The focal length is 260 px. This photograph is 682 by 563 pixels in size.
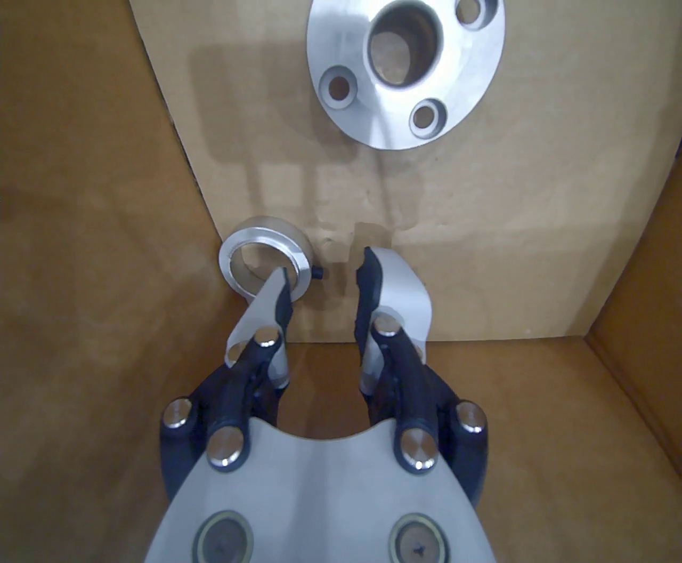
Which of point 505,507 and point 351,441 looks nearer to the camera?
point 351,441

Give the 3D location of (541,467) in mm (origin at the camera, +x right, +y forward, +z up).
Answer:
(95, 105, -88)

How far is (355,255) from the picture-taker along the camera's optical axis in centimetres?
13.5

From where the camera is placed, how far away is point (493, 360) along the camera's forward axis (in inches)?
5.95

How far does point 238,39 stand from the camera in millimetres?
86

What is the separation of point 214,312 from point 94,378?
0.061m

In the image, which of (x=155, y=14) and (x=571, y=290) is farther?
(x=571, y=290)

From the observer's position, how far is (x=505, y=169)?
3.99 inches

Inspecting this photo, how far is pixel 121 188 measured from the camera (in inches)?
3.37

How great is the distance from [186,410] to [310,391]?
9.8cm

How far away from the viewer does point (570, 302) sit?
137 millimetres

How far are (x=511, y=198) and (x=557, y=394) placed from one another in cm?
11.0

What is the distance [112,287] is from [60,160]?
4.0 centimetres

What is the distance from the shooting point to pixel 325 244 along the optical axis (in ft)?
0.436

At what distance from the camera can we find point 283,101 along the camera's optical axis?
0.097 metres

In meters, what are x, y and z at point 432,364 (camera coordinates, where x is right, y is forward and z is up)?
(0.061, 0.156, -0.057)

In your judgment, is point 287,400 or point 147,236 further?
point 287,400
